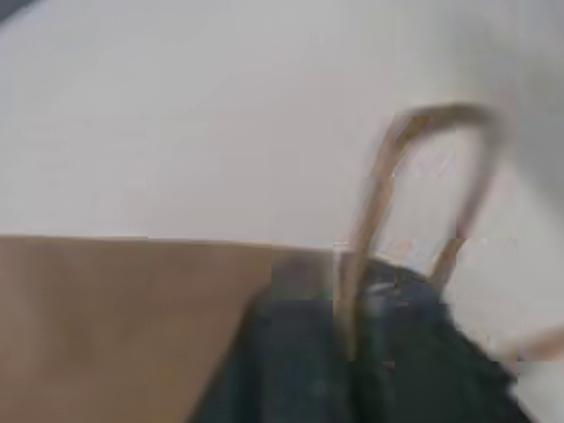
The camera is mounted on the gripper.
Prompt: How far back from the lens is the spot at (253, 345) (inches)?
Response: 2.9 in or so.

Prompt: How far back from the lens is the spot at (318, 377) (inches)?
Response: 2.7 in or so.

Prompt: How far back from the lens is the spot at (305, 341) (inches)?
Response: 2.8 in or so.

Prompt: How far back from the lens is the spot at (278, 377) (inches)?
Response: 2.7 in or so.

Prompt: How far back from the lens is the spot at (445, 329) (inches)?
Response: 2.9 in or so.

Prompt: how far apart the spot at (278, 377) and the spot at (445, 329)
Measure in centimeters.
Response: It comes to 1.7 cm.

